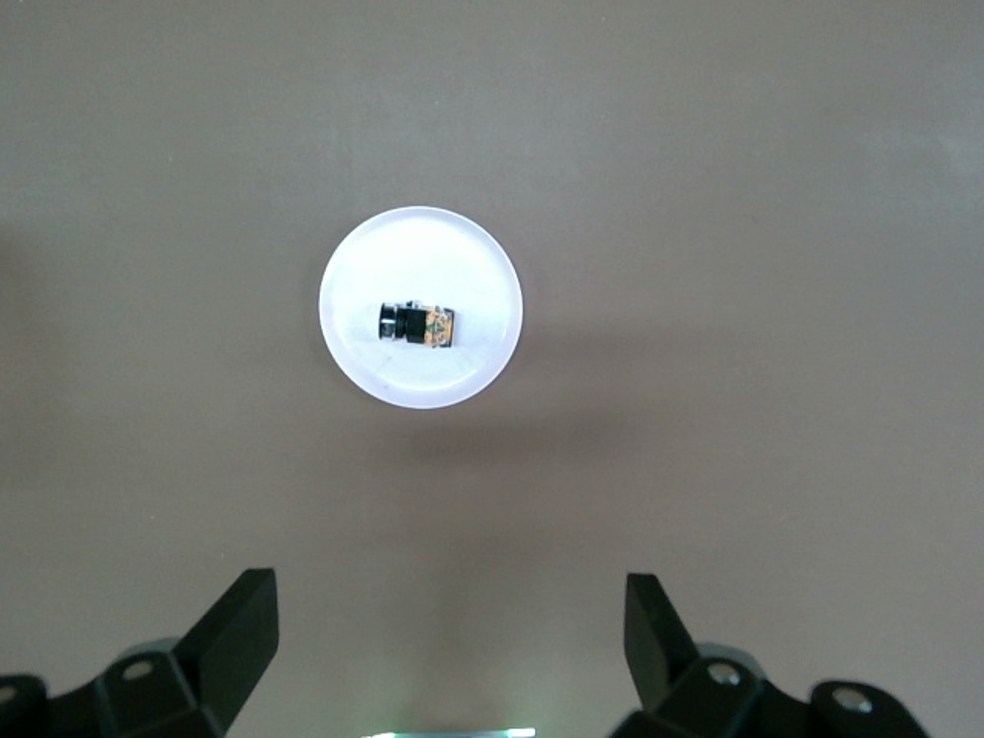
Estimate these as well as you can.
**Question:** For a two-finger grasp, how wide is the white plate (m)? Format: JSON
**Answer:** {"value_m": 0.186}

